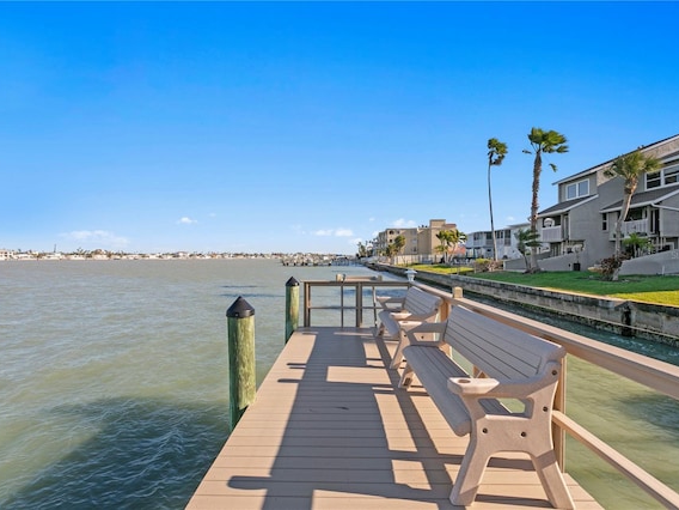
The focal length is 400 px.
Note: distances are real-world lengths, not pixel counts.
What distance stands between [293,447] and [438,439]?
1.26 m

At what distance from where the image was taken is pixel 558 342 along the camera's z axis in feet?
9.36

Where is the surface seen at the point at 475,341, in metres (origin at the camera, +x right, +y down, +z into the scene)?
(1.26, 0.81, 3.75)

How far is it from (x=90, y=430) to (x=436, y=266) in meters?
50.9

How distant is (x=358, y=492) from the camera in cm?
275

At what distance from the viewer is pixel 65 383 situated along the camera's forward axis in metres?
9.01

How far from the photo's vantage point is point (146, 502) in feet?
14.7

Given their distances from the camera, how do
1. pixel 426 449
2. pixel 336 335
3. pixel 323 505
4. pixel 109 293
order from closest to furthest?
pixel 323 505, pixel 426 449, pixel 336 335, pixel 109 293

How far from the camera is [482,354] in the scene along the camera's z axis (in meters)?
3.52

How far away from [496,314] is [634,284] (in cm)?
1749

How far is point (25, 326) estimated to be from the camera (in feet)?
55.8

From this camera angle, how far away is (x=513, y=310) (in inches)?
763

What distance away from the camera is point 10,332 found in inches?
613

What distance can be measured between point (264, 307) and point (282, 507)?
1998 cm

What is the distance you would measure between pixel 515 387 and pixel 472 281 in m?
26.0

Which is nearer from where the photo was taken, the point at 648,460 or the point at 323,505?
the point at 323,505

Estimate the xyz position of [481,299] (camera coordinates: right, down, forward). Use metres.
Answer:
(8.65, 2.76, 24.72)

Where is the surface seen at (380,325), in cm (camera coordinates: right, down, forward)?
(77, 131, 752)

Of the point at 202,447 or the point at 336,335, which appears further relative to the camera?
the point at 336,335

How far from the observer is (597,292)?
1617cm

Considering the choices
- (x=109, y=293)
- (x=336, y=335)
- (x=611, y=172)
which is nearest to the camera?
(x=336, y=335)

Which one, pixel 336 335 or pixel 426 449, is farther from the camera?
pixel 336 335

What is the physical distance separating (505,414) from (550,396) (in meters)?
0.30
